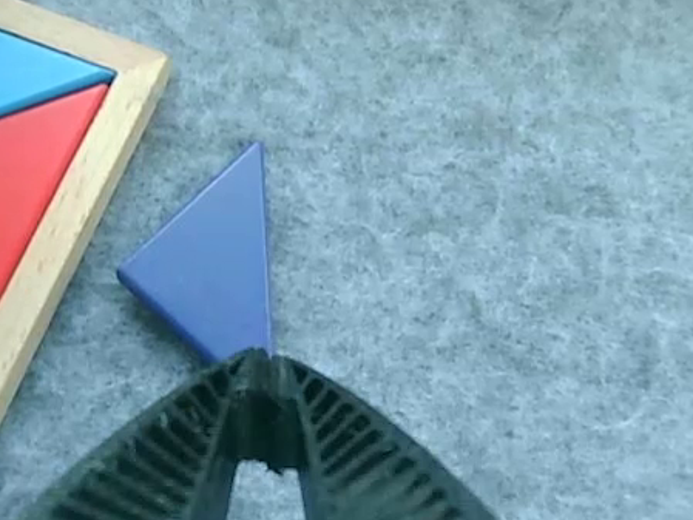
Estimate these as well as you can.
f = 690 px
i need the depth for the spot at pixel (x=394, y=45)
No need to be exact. Looks like 0.19 m.
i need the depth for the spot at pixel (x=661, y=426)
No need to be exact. Looks like 0.17 m.
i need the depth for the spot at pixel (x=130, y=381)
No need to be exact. Looks like 0.16 m.
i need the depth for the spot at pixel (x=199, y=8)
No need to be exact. Looks like 0.18 m.
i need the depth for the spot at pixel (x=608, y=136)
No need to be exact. Looks like 0.19 m.
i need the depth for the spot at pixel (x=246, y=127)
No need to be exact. Looks like 0.18 m.
